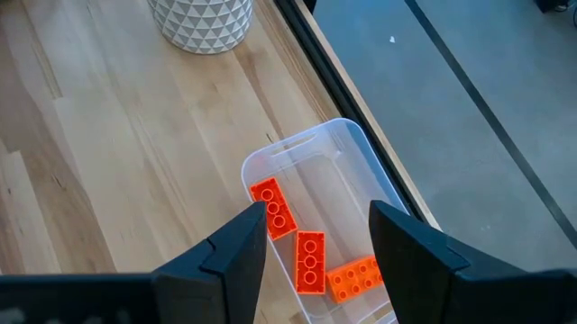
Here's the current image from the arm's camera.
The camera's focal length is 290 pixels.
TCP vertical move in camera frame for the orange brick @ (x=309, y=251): down
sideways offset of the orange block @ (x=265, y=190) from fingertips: left by 4.3 cm
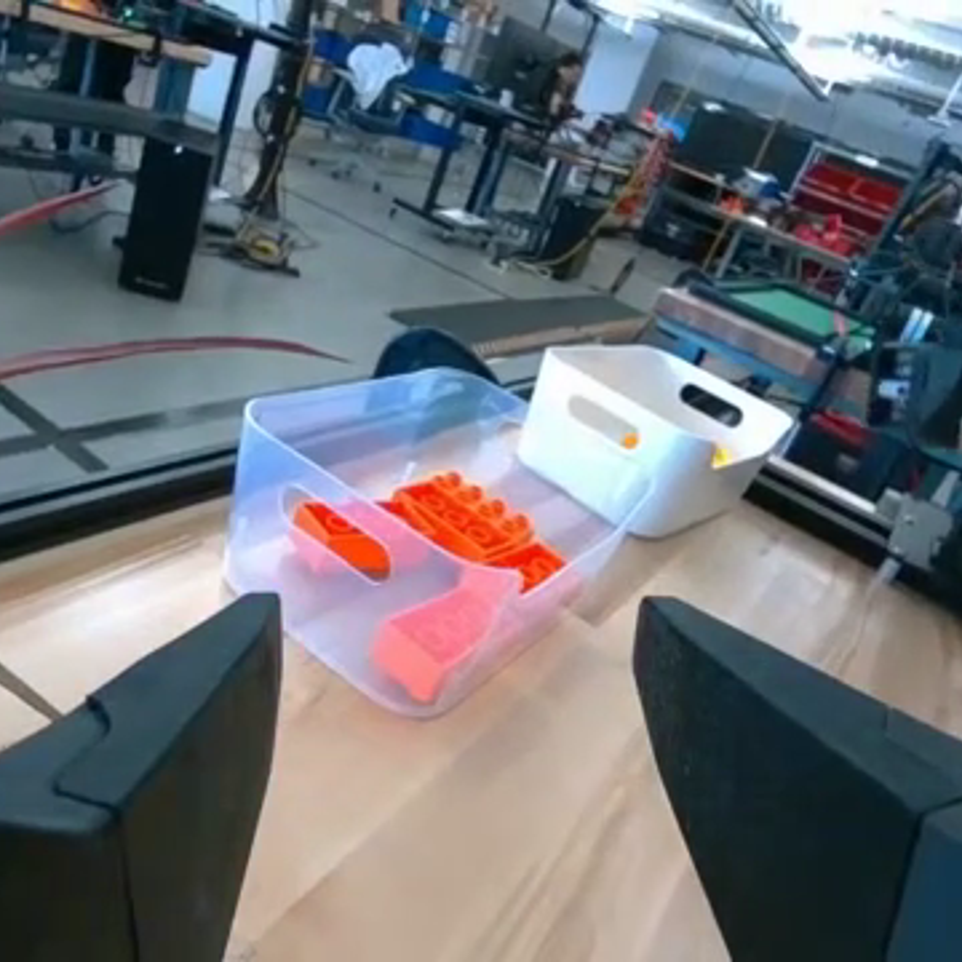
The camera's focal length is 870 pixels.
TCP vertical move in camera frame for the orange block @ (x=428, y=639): down
